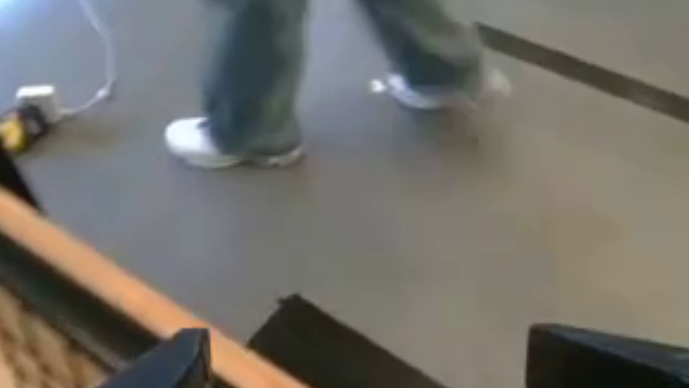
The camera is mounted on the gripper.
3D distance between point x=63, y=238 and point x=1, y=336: 0.07 meters
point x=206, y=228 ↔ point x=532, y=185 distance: 0.68 meters
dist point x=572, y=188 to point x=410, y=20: 0.48 meters
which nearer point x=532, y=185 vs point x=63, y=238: point x=63, y=238
